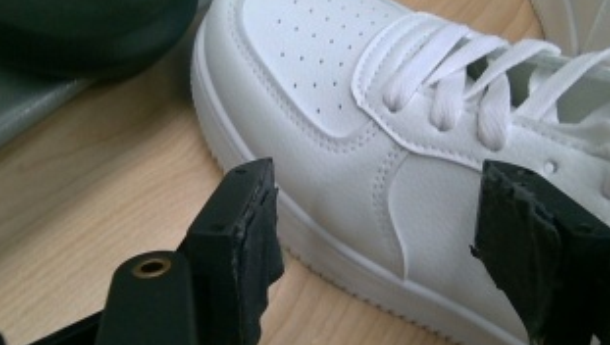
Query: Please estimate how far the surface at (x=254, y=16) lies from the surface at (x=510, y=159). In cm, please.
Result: 10.2 centimeters
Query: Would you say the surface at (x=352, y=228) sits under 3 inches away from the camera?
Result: no
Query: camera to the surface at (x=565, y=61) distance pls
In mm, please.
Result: 129 millimeters
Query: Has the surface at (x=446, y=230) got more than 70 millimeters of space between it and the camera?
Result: yes
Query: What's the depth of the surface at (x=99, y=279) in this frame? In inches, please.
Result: 6.2 inches
